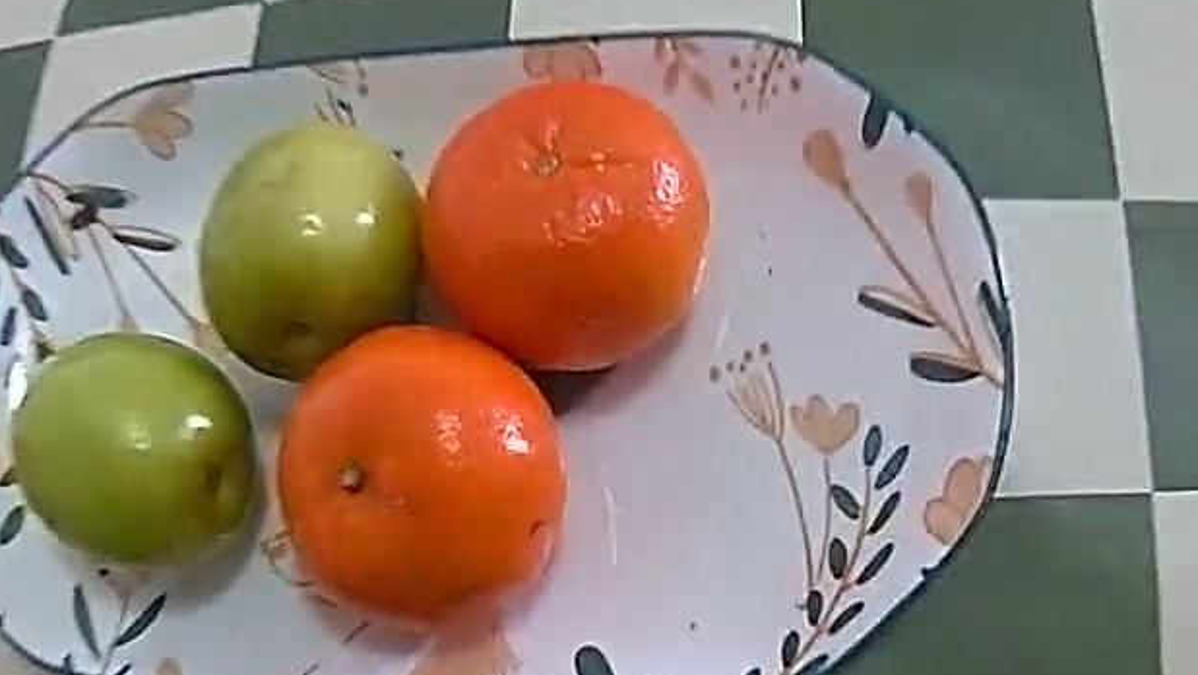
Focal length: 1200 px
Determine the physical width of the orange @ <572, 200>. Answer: 6.1 cm
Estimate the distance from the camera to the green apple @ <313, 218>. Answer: 24.3 cm
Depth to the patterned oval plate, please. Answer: 27.0 cm
